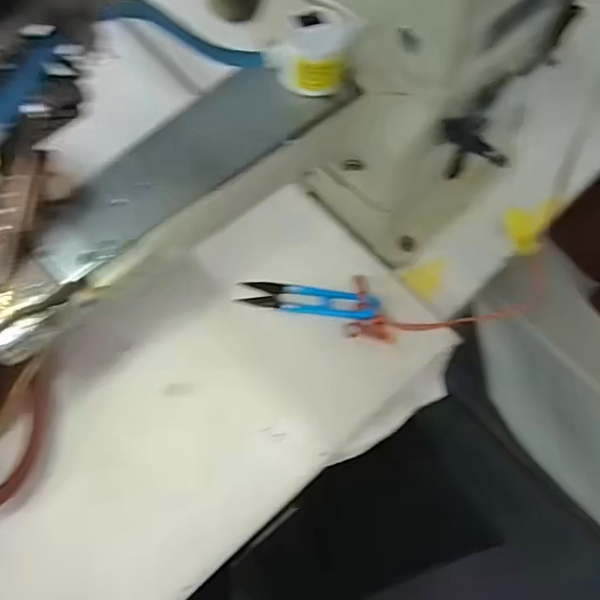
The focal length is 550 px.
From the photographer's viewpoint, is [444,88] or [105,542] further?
[105,542]

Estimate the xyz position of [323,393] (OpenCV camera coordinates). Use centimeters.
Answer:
(1.6, 6.4, 37.3)

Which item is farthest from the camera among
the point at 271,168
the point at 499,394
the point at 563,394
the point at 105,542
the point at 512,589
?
the point at 499,394

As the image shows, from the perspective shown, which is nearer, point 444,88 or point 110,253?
point 110,253

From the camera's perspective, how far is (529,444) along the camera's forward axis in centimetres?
79.6

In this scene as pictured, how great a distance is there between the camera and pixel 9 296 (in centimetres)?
25.3

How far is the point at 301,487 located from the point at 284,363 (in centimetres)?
8.3

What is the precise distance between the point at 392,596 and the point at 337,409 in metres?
0.215

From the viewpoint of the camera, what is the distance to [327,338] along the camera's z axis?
0.385m

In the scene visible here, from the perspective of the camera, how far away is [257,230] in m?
0.420

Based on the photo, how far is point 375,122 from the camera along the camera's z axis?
0.339 m

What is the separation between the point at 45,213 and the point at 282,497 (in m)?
0.221

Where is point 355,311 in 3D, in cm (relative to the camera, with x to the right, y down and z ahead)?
(4.0, 0.9, 39.0)

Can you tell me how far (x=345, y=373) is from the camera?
0.379 meters

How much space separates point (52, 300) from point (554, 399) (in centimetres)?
64.0

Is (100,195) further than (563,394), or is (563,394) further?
(563,394)

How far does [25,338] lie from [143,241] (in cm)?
7.3

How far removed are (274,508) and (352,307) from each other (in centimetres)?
14.6

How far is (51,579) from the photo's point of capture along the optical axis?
0.336 metres

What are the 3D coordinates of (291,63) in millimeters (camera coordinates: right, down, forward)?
(-4, -129, 298)

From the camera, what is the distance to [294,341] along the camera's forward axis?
15.20 inches

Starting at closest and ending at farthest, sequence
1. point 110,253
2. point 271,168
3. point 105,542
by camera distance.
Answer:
point 110,253 < point 271,168 < point 105,542

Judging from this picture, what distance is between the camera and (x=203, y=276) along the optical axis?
0.409 m
